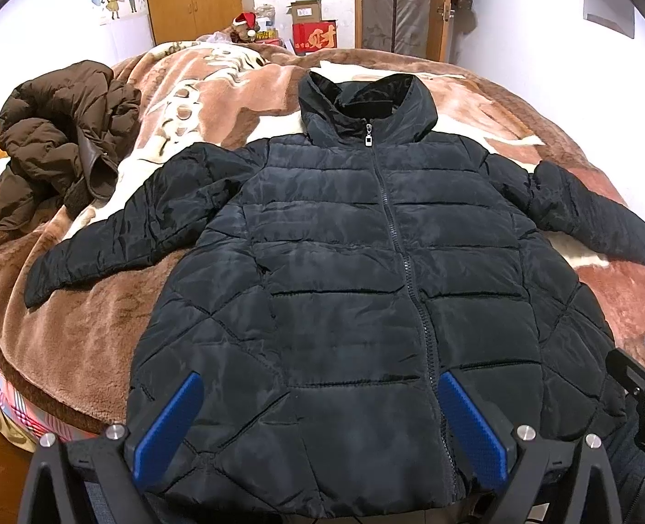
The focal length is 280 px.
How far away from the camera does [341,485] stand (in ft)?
0.473

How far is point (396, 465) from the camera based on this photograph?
5.89 inches

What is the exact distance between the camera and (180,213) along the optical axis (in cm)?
34.8

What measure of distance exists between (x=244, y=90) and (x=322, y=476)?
0.799 meters

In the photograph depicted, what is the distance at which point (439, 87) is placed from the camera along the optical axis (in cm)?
66.4

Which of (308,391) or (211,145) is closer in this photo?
(308,391)

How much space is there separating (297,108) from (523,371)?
678 mm

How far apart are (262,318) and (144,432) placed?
6.84 inches

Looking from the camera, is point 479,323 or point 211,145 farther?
point 211,145

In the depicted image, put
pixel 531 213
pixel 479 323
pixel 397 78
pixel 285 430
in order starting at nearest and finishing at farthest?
pixel 285 430, pixel 479 323, pixel 531 213, pixel 397 78

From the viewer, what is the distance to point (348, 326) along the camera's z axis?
231mm

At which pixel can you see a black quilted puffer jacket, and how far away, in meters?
(346, 305), 0.245 meters

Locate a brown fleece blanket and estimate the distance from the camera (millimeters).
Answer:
(93, 322), 262 millimeters

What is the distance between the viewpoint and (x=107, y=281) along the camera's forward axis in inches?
12.15

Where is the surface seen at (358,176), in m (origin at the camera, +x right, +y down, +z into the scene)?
(0.051, -0.125, 0.395)

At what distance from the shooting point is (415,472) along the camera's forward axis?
0.471 ft

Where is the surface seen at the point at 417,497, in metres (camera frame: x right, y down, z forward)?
(0.064, 0.153, 0.131)

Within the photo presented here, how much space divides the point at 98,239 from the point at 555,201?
28.26 inches

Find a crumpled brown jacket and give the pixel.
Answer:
[62, 143]

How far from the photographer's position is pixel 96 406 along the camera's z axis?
7.32 inches
